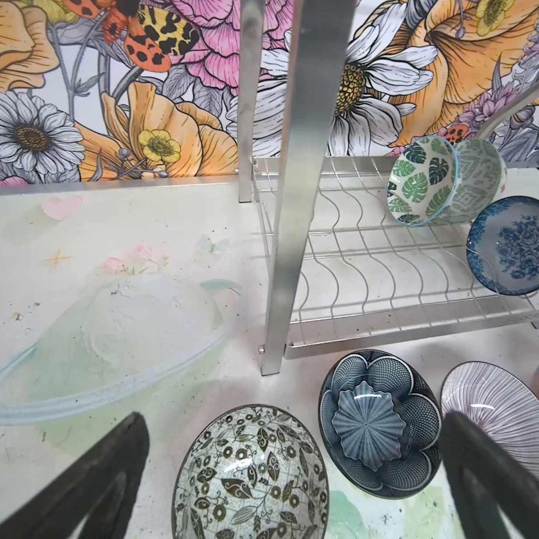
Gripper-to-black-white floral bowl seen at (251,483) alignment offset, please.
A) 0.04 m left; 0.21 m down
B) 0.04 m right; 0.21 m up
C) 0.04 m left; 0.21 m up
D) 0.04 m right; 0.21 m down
A
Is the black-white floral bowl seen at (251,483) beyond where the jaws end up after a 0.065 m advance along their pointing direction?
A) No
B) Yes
B
